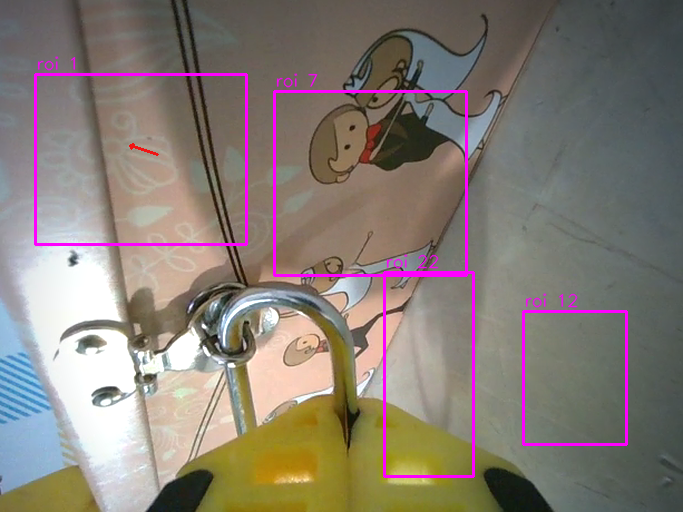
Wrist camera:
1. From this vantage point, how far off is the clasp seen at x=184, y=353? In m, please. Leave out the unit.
0.085
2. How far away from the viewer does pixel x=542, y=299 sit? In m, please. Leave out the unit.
0.087
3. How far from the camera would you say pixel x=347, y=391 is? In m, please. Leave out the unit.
0.086
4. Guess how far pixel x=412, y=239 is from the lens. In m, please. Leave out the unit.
0.102
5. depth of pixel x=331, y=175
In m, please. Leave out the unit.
0.076
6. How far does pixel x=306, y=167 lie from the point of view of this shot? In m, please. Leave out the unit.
0.072
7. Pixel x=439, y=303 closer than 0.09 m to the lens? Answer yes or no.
No.
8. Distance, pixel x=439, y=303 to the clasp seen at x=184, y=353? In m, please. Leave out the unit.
0.063
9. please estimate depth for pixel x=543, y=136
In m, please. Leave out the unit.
0.080
